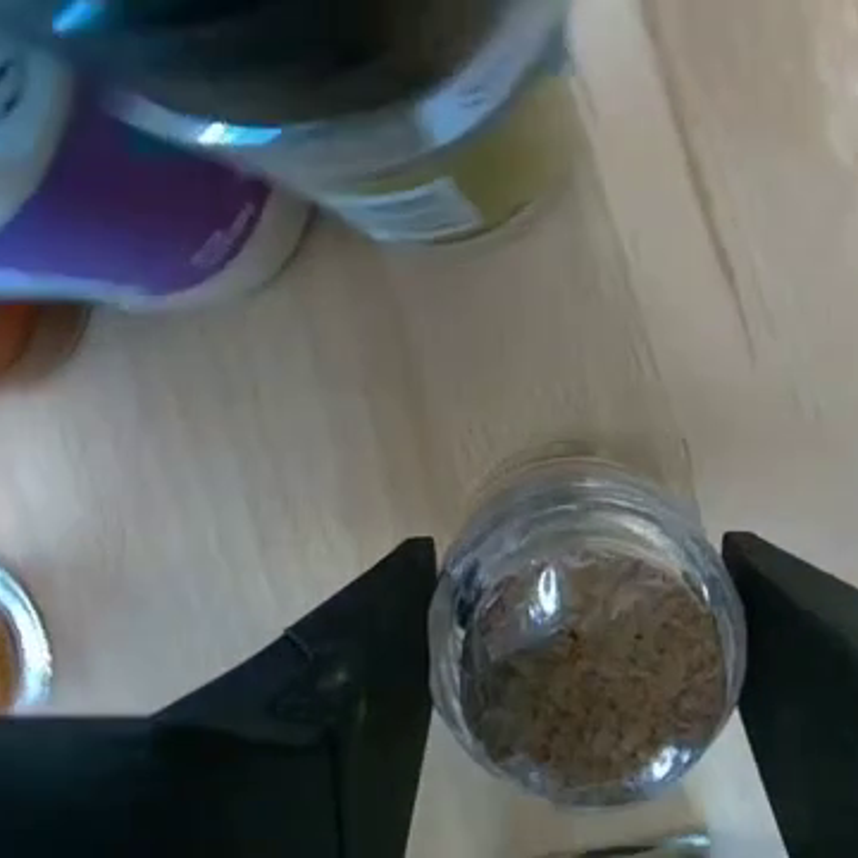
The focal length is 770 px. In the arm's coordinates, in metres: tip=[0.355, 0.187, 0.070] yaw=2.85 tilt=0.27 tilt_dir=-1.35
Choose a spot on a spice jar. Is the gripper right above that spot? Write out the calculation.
Spice jar: at (587, 608)
Where the gripper would land: (586, 569)
Error right in the picture ≈ 0.002 m
Error up in the picture ≈ 0.003 m
Picture right, in the arm's axes = (cos(yaw), sin(yaw)) = (cos(2.85), sin(2.85)) = (-0.958, 0.287)
Picture up, in the arm's axes = (-sin(yaw), cos(yaw)) = (-0.287, -0.958)
Move = error right × picture right + error up × picture up = 0.002 × (-0.958, 0.287) + 0.003 × (-0.287, -0.958) = (-0.003, -0.002) m
Goal = tip + move = (0.355, 0.187) + (-0.003, -0.002) = (0.352, 0.185) m
Distance to move = √((-0.003)² + (-0.002)²) = 0.004 m
Lined up (within 0.02 m)? 0.004 < 0.02, so yes
